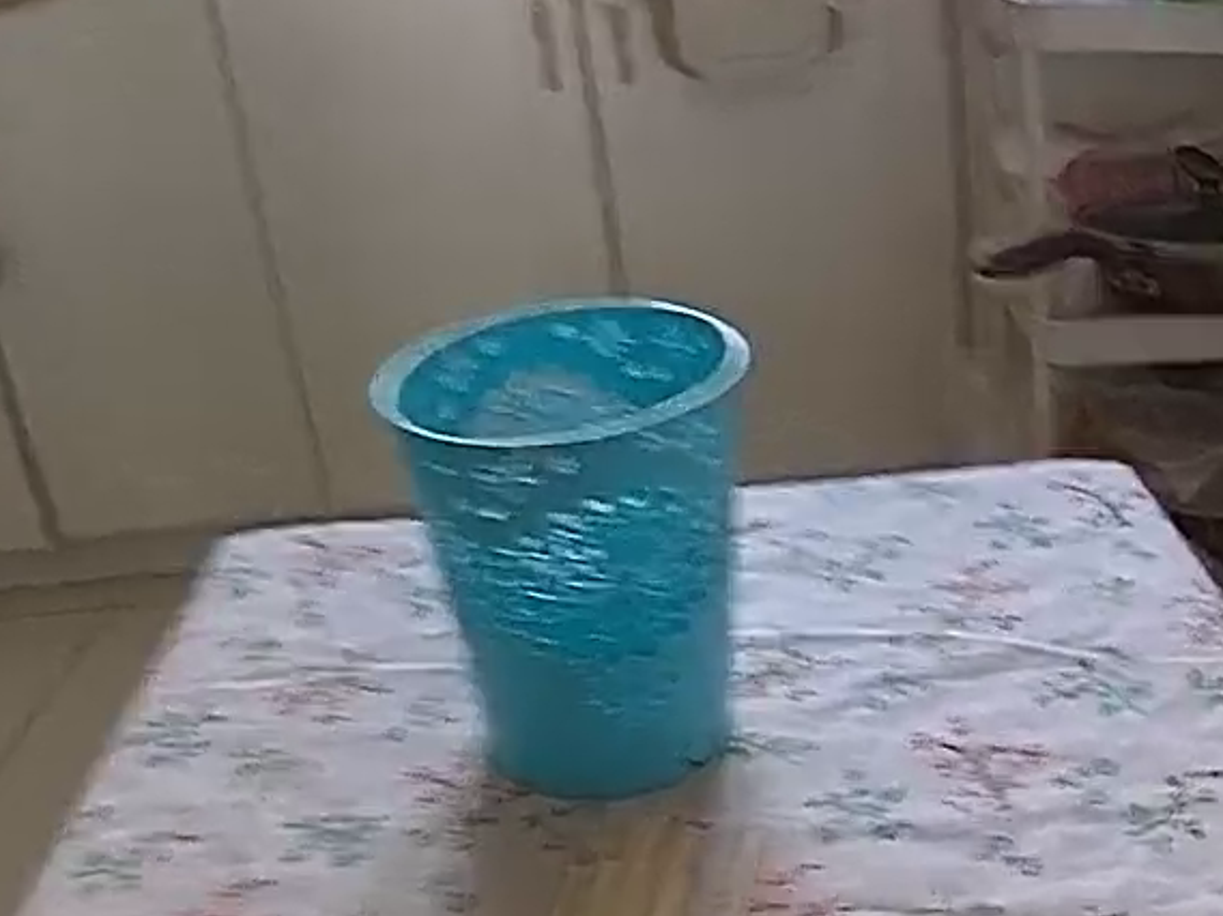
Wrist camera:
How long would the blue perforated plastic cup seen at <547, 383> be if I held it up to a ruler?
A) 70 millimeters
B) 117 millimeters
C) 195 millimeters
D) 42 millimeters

C

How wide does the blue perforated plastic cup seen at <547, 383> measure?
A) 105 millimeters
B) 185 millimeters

A

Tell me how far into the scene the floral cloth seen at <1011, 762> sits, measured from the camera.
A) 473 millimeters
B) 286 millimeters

A

